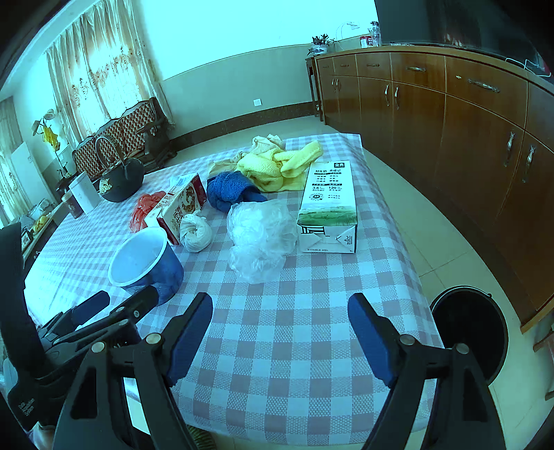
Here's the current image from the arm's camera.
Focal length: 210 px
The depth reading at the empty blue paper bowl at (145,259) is 22.9 cm.
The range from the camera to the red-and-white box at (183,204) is 26.7 cm.
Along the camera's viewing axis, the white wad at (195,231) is 23.1 cm out.
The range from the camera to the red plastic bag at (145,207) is 27.6 cm.
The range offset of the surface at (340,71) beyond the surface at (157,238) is 99.1 cm.
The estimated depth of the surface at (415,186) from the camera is 95.7 cm.
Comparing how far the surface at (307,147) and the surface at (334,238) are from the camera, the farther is the surface at (307,147).
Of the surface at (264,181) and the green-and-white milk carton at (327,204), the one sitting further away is the surface at (264,181).
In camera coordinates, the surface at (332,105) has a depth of 163.7 cm.
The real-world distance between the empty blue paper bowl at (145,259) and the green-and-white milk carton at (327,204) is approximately 22.4 cm.
